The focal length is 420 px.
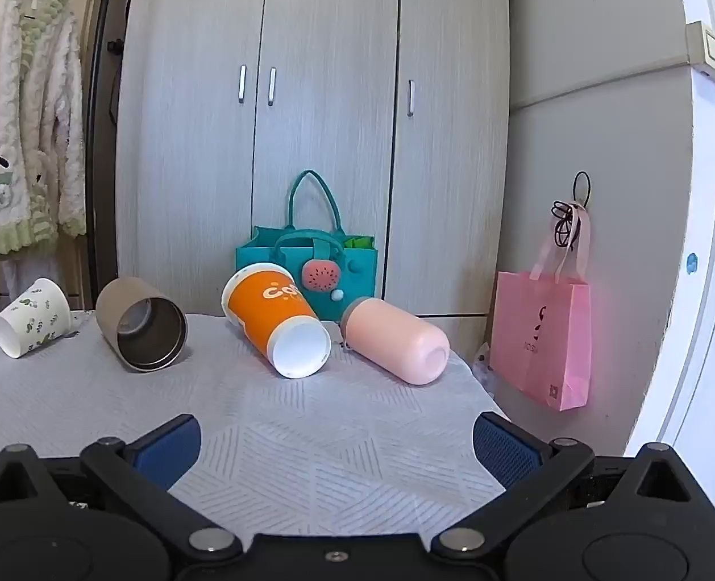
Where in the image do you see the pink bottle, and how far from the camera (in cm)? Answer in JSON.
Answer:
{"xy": [395, 340], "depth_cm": 40.2}

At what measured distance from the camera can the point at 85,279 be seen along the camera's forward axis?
1090mm

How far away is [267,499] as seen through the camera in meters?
0.227

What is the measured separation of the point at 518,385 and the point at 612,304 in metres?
0.311

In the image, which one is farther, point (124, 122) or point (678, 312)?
point (124, 122)

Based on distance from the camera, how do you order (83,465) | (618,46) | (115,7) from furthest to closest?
(115,7) → (618,46) → (83,465)

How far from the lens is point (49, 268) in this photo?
2.974 ft

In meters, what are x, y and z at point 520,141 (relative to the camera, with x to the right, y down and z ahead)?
(0.481, -0.442, 1.129)

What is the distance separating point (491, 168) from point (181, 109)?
0.857 meters

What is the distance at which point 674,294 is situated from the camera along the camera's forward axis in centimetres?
57.8

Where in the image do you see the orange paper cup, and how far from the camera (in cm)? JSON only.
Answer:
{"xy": [275, 319], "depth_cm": 38.8}

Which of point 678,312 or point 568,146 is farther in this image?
point 568,146

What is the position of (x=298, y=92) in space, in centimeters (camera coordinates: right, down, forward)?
(-14.1, -49.8, 97.3)

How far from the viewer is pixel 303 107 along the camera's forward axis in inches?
38.79

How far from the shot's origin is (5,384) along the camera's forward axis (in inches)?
11.50

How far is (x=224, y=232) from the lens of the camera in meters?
1.017

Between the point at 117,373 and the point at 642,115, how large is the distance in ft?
3.063

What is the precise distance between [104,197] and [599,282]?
1.227 metres

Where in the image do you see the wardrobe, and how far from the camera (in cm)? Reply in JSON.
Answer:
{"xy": [318, 96], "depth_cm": 98.7}

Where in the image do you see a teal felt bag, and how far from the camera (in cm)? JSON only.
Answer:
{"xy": [310, 266], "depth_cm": 85.3}

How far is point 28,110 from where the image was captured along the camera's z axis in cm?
63.9

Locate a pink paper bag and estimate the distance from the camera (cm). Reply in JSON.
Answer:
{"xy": [543, 340], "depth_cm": 86.3}
